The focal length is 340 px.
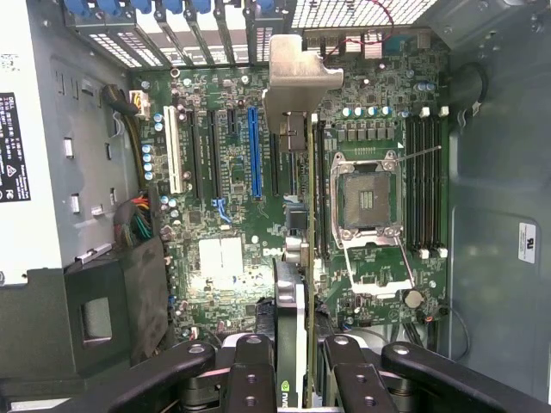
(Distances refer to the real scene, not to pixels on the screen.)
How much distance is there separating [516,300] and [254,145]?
0.266 meters

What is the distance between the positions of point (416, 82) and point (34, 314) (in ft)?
1.266

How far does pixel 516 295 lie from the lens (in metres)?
0.270

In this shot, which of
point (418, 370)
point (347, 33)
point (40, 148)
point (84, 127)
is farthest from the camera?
point (347, 33)

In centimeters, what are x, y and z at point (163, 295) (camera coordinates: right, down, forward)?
(-10.8, 8.3, 32.8)

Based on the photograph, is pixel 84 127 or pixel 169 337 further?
pixel 169 337

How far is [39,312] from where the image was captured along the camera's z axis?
0.697 feet

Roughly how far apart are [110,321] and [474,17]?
1.144 ft

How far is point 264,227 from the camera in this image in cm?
36.2

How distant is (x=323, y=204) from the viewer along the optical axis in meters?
0.360

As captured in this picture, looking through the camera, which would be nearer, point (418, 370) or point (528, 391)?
point (418, 370)

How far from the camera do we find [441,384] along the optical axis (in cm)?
8.6

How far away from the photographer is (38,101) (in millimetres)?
202

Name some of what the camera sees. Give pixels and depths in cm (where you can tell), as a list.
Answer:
- gpu [293, 319]
- CPU socket [366, 202]: 36.2 cm

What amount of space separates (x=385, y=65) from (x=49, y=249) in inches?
13.27

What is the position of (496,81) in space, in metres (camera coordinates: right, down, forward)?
(0.188, -0.110, 0.284)

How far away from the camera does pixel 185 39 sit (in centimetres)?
26.6

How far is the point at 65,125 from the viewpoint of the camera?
226 mm
